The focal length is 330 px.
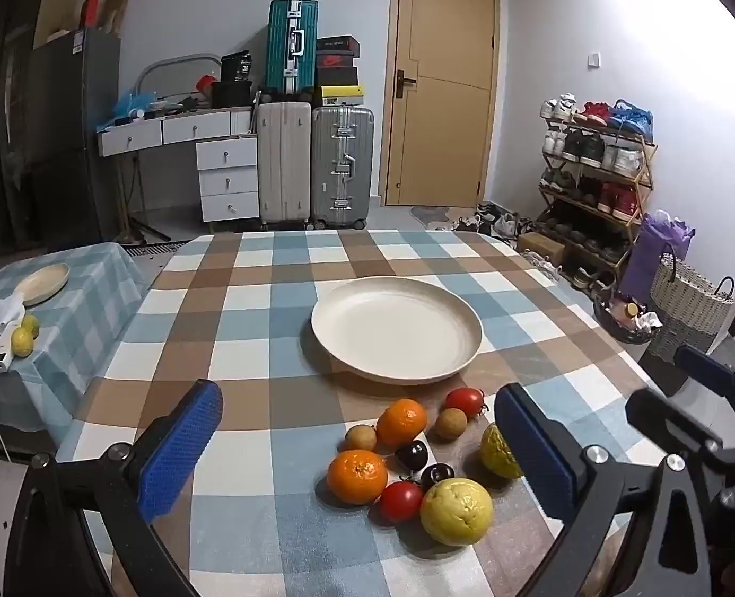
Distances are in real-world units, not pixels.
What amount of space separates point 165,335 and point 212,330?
2.57 inches

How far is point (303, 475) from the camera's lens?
0.746ft

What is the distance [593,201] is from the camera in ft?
4.598

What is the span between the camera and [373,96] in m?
2.081

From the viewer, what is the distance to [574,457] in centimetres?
6.5

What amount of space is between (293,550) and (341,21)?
2636 millimetres

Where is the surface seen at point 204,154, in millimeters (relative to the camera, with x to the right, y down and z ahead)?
(-909, -807, 1537)

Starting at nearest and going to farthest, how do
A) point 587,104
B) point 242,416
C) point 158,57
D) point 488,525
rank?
point 488,525 → point 242,416 → point 587,104 → point 158,57

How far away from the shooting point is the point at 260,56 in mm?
1676

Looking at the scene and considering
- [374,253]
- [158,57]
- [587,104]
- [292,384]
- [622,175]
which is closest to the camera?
[292,384]

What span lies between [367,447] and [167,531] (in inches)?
6.89

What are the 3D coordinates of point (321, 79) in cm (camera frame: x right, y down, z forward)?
(-26.4, -129.7, 161.0)

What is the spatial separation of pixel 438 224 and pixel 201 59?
6.864 ft

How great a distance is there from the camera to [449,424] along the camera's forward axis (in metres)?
0.257

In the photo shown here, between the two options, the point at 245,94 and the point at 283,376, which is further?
the point at 245,94

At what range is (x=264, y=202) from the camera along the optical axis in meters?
1.800

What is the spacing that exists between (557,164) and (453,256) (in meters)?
1.659

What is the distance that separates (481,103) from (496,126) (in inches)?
10.24

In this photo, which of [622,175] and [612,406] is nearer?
[612,406]

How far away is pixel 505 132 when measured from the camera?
2.405 m

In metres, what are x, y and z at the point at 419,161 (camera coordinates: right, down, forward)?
(0.426, -1.108, 2.462)

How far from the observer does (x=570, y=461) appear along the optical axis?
64mm

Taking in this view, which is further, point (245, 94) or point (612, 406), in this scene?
point (245, 94)
